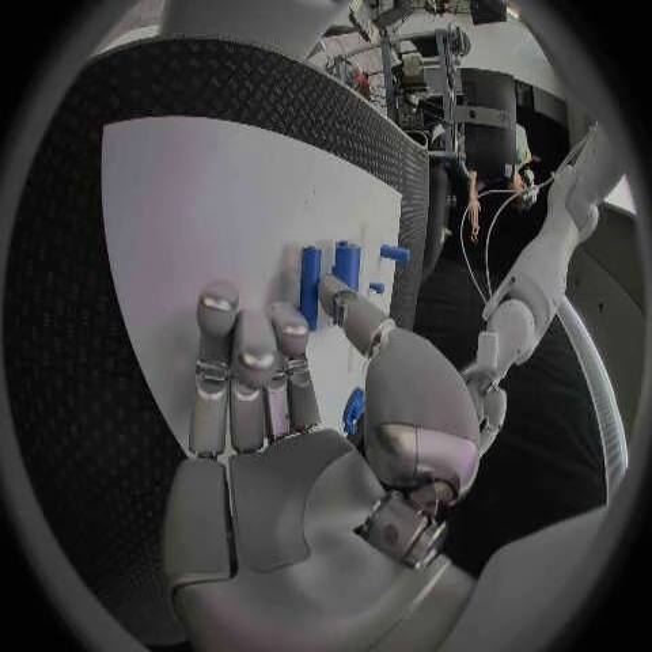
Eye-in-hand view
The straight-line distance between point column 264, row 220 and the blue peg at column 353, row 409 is 29.3 cm.
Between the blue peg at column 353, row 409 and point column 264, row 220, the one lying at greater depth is the blue peg at column 353, row 409.
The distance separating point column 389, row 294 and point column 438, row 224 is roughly 121.2 cm.
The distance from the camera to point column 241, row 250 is 10.6 cm.
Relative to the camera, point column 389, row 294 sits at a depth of 35.4 cm.
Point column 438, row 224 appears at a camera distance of 113.8 cm.
